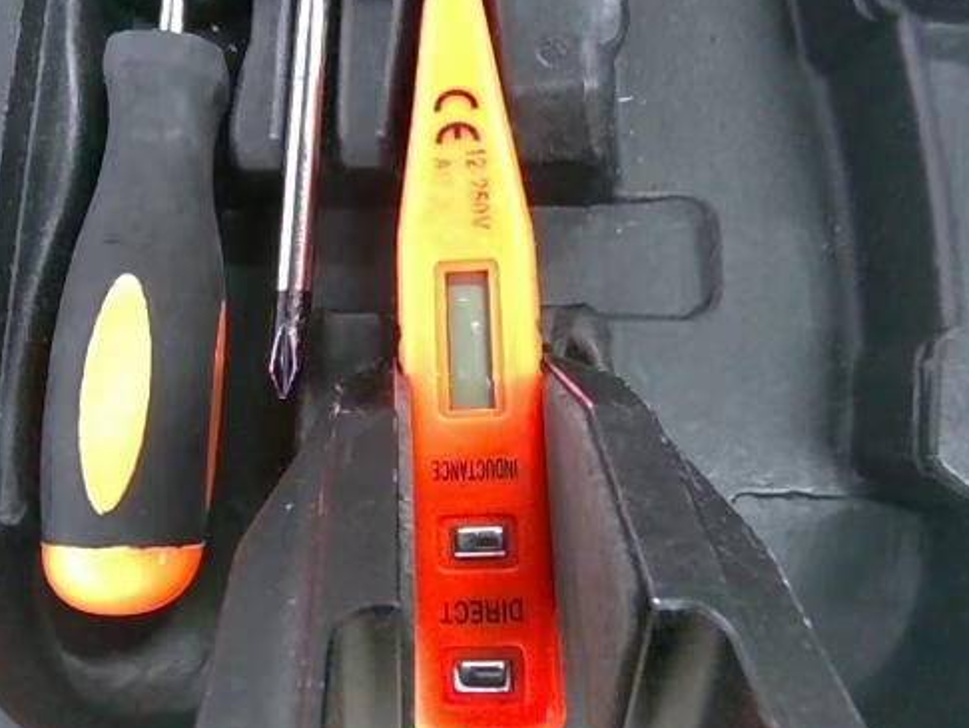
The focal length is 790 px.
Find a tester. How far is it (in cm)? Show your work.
Location: (467, 344)
Opposite edges: (399, 309), (536, 304)
Span in the image = √((536 − 399)² + (309 − 304)²) = 137 px
True span ≈ 1.6 cm
Distance = focal length × true span ÷ span in the image = 790 × 1.6 ÷ 137 = 9.2 cm
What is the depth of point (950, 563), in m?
0.097
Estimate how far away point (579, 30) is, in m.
0.107
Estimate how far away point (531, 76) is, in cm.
10.6
